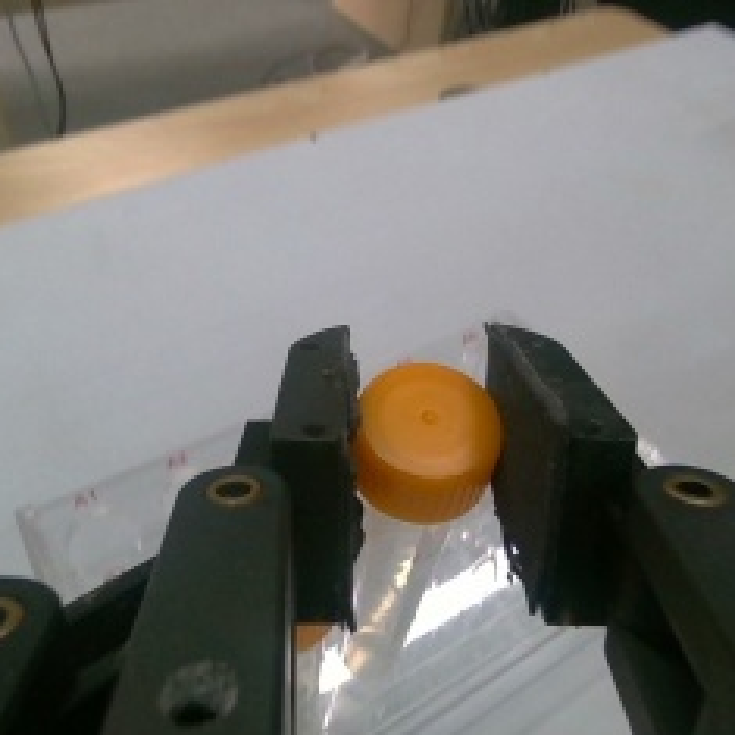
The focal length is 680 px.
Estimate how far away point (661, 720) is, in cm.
6.6
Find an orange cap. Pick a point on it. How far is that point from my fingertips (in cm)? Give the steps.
Where the fingertips would meet: at (410, 387), depth ≈ 11.2 cm
Orange cap: at (430, 426), depth ≈ 9.2 cm
Ahead = object depth - fingertip depth = 9.2 - 11.2 = -2.0 cm
Right of the fingertips ≈ 0.1 cm
Down from the fingertips ≈ 0.5 cm
Straight-line distance = √(ahead² + right² + down²) = √((-2.0)² + 0.1² + 0.5²) = 2.1 cm
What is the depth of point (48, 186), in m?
0.405
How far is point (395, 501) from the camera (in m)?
0.092
